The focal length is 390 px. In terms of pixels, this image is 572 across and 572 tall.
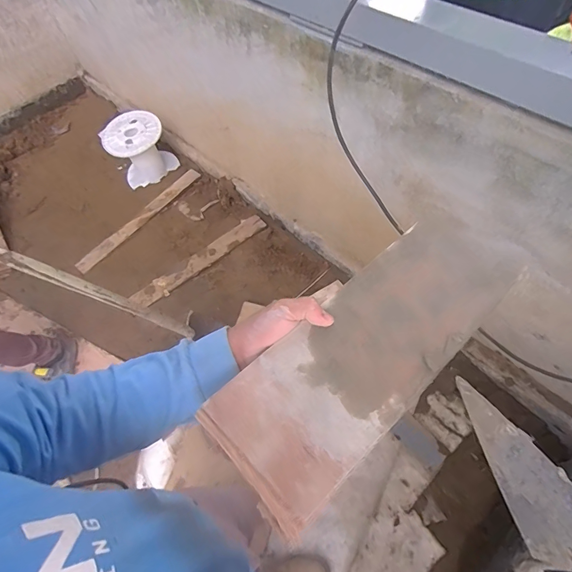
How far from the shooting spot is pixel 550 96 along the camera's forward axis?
740 mm

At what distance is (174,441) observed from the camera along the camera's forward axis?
1.410 metres

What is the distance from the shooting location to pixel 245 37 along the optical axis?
4.195ft

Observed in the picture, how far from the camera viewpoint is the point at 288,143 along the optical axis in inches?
62.17

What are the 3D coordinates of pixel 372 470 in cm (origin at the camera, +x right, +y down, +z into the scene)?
(28.1, 59.9, 125.0)

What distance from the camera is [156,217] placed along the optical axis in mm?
2060

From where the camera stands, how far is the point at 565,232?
0.905 metres

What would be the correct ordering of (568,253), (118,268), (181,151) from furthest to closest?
1. (181,151)
2. (118,268)
3. (568,253)

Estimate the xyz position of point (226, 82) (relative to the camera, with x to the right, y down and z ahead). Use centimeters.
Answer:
(-25.3, -86.1, 162.7)

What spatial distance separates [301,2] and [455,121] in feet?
1.778

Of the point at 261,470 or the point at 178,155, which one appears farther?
the point at 178,155

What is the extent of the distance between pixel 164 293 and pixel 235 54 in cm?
104.9

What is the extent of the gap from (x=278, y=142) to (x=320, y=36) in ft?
1.937

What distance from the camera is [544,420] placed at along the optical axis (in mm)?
1328

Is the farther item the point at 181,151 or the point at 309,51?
the point at 181,151

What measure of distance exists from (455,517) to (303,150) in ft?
4.590

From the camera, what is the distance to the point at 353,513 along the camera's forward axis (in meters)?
1.236

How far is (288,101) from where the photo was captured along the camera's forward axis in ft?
4.546

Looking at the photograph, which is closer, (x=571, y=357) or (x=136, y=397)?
(x=136, y=397)

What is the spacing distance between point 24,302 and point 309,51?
166.4 centimetres

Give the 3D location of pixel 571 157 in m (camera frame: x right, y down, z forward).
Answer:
(0.575, -0.259, 0.777)

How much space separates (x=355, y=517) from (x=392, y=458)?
0.728 ft

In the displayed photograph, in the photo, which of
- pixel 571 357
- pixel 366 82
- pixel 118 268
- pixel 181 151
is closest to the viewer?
pixel 366 82
